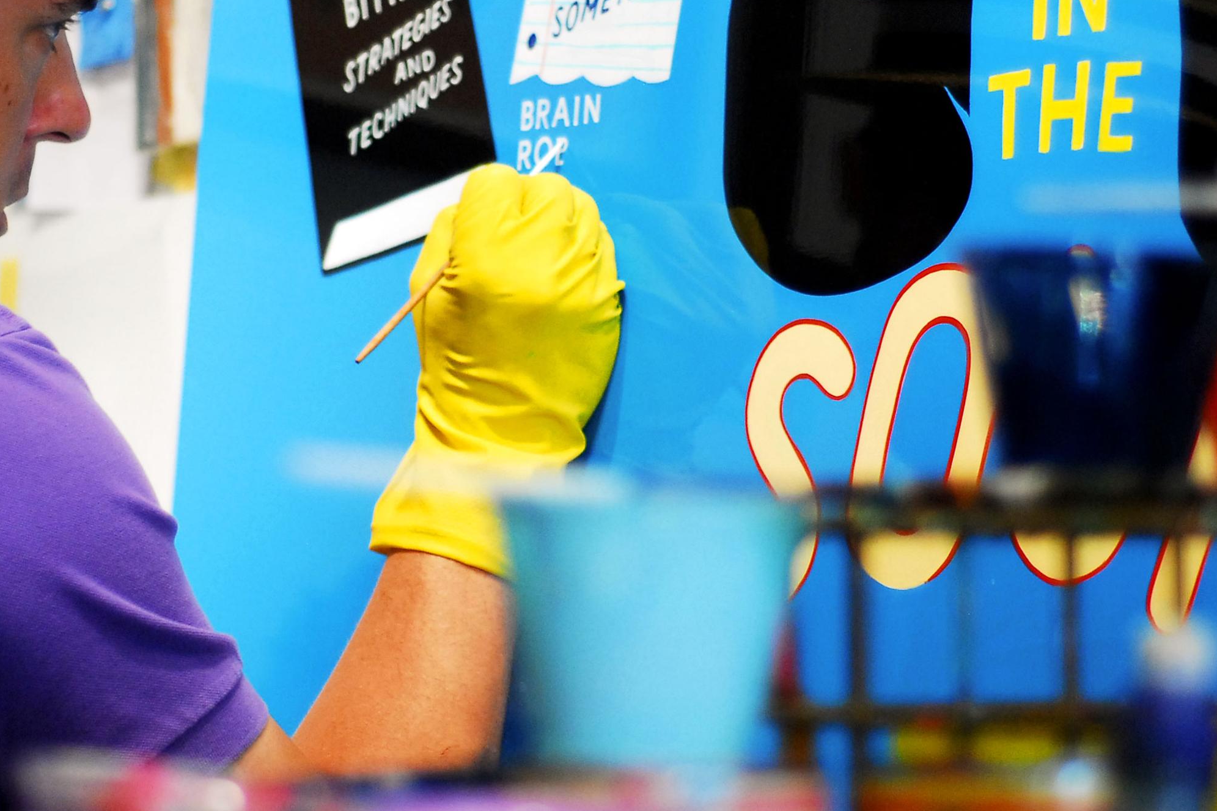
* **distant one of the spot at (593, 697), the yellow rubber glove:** yellow rubber glove
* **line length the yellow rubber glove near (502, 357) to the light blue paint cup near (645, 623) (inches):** 23
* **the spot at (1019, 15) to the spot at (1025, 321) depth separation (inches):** 16
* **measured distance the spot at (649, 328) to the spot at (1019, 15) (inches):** 10
